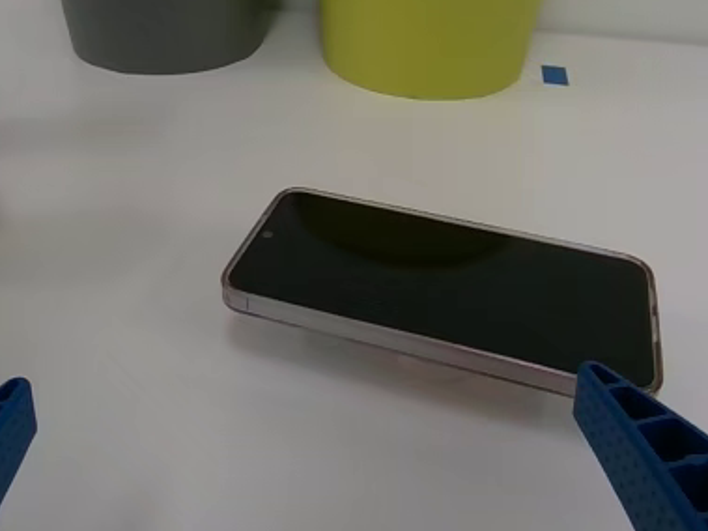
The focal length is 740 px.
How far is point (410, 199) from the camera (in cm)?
41.1
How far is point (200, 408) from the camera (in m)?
0.278
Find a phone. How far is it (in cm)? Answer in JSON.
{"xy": [445, 288], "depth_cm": 28.4}
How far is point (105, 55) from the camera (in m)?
0.553
